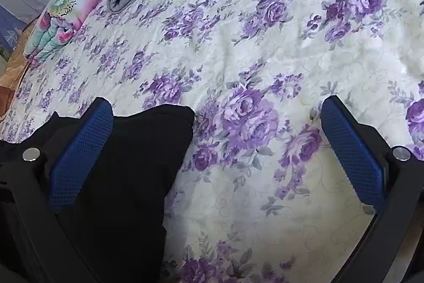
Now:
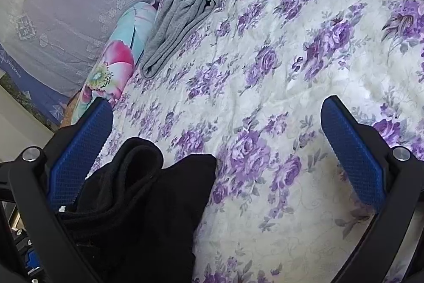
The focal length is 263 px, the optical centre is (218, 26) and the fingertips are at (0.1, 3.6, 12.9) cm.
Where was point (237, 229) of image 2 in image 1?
[230, 208]
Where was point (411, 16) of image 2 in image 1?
out of view
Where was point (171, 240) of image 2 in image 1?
[141, 212]
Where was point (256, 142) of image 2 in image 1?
[257, 103]
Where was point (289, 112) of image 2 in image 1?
[304, 74]
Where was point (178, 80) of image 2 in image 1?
[152, 17]
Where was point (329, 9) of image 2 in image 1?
out of view
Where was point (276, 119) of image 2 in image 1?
[285, 79]
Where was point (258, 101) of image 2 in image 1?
[259, 55]
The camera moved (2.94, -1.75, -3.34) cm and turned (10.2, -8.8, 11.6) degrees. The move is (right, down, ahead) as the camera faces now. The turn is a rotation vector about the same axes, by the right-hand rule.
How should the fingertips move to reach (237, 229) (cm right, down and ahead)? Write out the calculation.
In image 1: (230, 208)
Lens distortion: large, but it mostly cancels out here
Without the rotation = (230, 208) rotated by (-10.2, 8.8, -11.6) degrees = (326, 283)
Parallax in x = 326 - 237 = 89 px
Pixels from centre = 326 - 218 = 108 px
Depth = (focal length * move right - pixels from centre * move ahead) / parallax = (263 * 2.94 - 108 * (-3.34)) / 89 = (773.22 - (-360.72)) / 89 = 1133.94 / 89 = 12.7 cm
Right of the camera ≈ 1.2 cm
Down from the camera ≈ 12.7 cm
From the fingertips = (right, down, depth) - fingertips = (1.2, 12.7, 12.7) - (0.1, 3.6, 12.9) = (1.1, 9.1, -0.2) cm
Between the fingers? no
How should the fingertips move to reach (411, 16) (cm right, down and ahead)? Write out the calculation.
In image 1: out of view, so can't triangulate
Depth ≈ 11.3 cm
Right of the camera ≈ 10.4 cm
Down from the camera ≈ -0.5 cm
From the fingertips = (right, down, depth) - fingertips = (10.4, -0.5, 11.3) - (0.1, 3.6, 12.9) = (10.3, -4.1, -1.6) cm
Between the fingers? no
